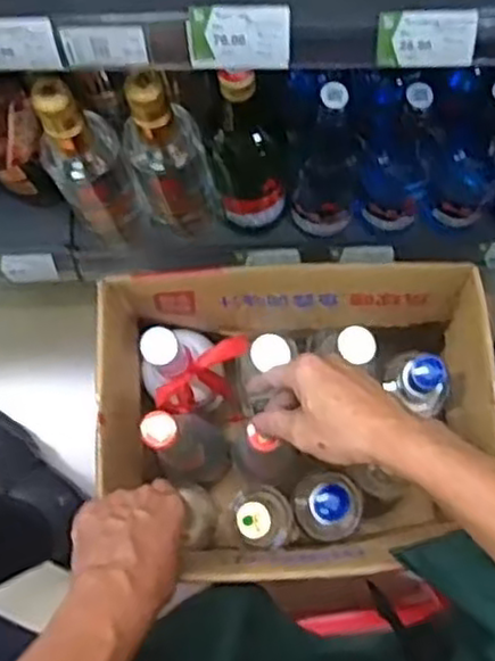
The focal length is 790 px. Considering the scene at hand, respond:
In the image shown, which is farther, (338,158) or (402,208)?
(402,208)

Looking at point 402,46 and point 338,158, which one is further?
point 338,158

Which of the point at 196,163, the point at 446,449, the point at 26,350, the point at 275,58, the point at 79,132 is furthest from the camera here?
the point at 26,350

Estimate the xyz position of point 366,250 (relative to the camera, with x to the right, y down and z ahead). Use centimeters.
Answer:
(13.3, -8.9, 87.0)

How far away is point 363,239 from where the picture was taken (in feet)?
2.797

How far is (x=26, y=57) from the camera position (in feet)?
1.903

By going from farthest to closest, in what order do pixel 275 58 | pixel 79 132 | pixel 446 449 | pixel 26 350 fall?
pixel 26 350 → pixel 79 132 → pixel 275 58 → pixel 446 449

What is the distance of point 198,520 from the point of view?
33.07 inches

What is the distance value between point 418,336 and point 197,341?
0.229 meters

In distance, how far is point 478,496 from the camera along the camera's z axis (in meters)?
0.486

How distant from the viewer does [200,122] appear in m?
0.704

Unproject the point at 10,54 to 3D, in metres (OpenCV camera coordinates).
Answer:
(-0.171, -0.200, 0.577)

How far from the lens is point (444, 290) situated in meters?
0.714

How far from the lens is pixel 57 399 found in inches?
41.13

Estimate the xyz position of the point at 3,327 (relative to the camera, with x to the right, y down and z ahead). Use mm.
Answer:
(-306, -5, 1019)

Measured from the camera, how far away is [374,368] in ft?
2.673

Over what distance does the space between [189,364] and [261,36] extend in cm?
32.6

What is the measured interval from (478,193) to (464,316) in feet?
0.445

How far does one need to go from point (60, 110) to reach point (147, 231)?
0.254 metres

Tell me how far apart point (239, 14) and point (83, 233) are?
390 mm

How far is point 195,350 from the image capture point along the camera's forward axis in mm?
797

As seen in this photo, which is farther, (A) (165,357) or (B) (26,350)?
(B) (26,350)

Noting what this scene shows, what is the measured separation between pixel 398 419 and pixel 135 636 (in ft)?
0.727
